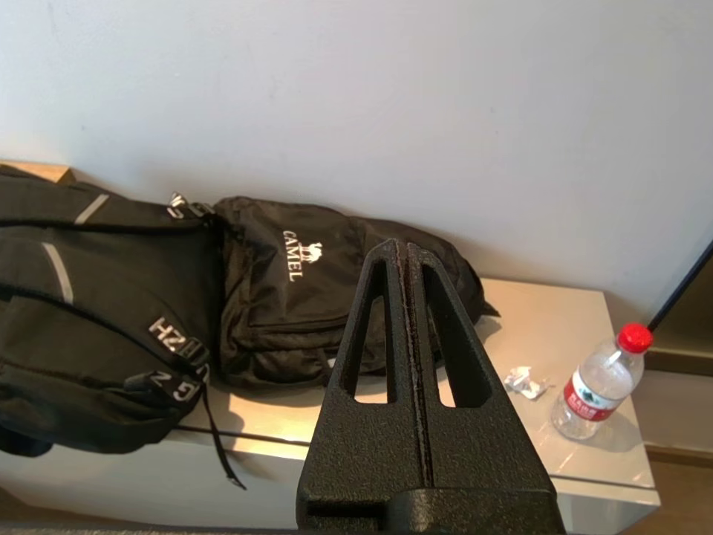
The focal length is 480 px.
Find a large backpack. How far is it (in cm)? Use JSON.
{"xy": [56, 277], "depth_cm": 49.2}
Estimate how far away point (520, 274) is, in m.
0.822
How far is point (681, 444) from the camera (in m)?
1.192
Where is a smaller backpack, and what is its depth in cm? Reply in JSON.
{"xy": [297, 246], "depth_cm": 67.7}
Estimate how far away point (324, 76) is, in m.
0.605
